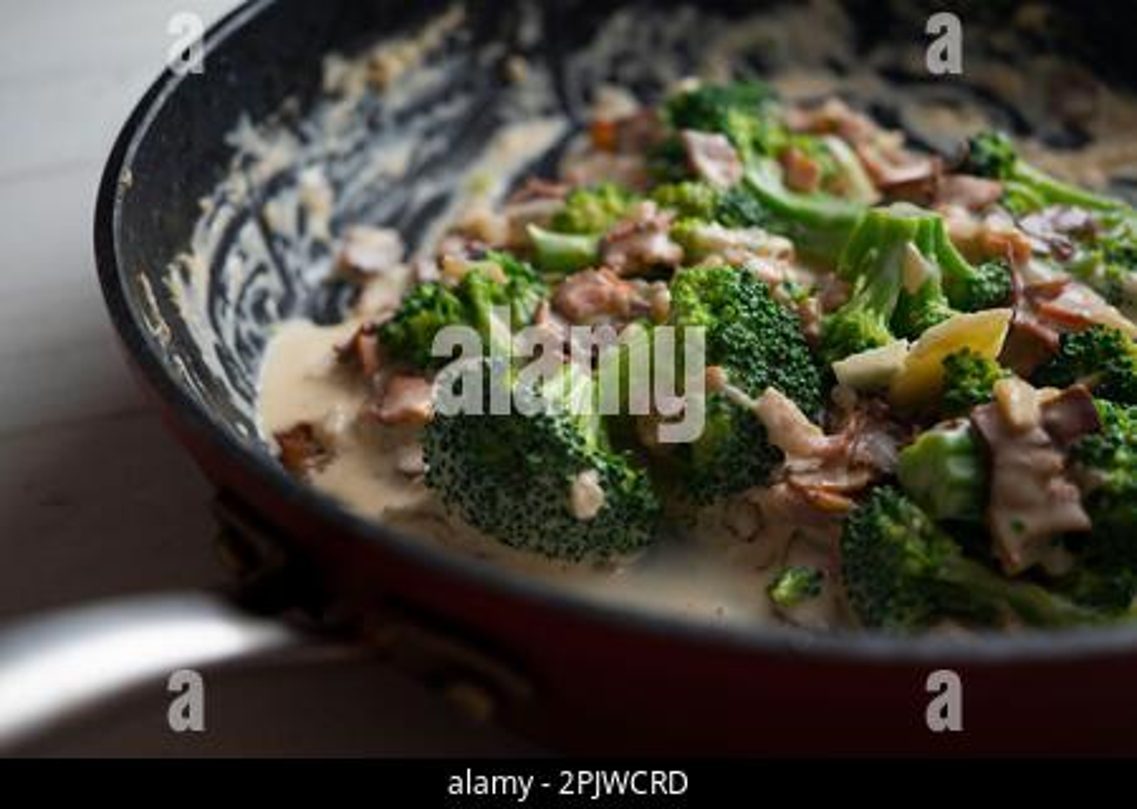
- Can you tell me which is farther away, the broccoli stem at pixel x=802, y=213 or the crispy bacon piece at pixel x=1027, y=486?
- Farther: the broccoli stem
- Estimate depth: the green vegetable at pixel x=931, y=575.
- Looks like 442 millimetres.
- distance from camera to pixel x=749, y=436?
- Somewhere near 471 millimetres.
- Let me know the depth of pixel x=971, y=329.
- Looks like 476 millimetres.
